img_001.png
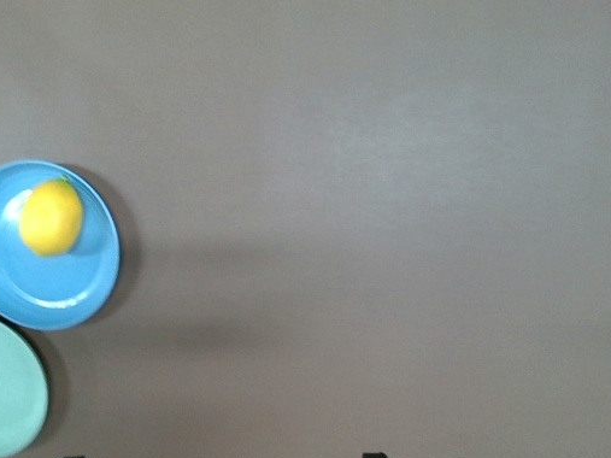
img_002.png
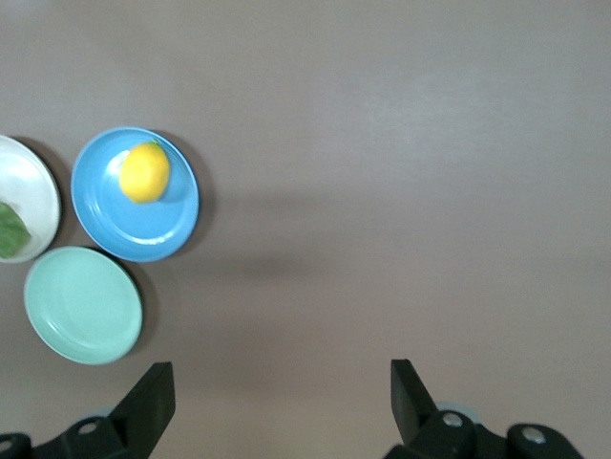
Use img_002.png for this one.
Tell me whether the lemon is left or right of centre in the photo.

Left

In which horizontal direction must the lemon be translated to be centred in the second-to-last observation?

Right

